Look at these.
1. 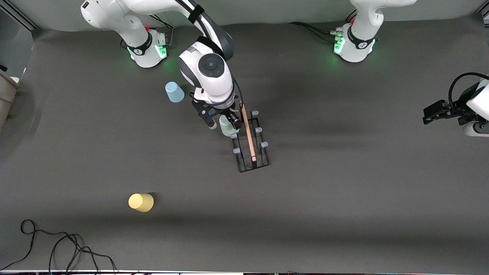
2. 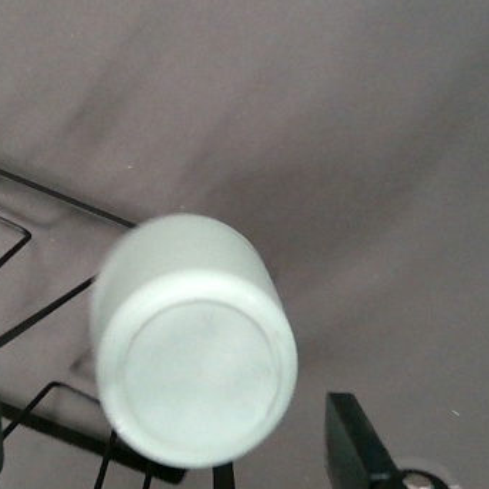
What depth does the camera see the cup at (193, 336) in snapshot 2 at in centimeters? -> The cup at (193, 336) in snapshot 2 sits about 14.8 cm away.
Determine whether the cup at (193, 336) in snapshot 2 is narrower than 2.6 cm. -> no
